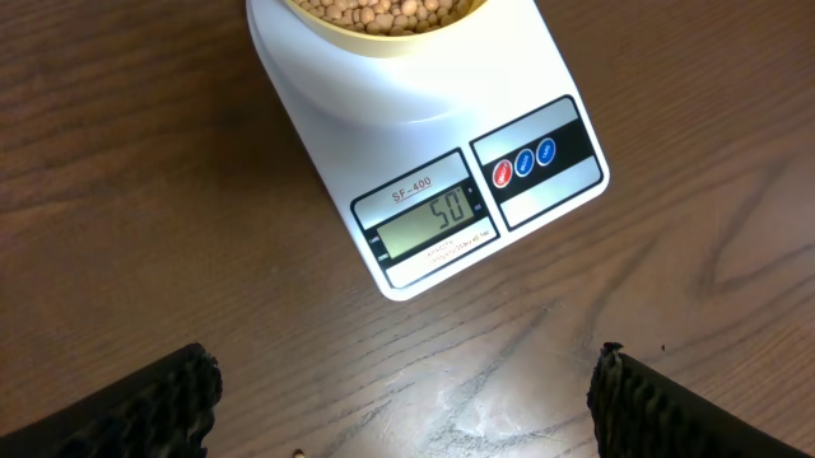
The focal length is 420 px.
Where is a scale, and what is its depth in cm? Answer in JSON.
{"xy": [446, 131], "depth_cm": 22.3}
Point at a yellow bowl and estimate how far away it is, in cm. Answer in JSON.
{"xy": [361, 43], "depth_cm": 17.4}
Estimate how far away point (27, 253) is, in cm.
21.4
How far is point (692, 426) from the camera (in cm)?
6.9
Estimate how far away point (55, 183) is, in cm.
21.7
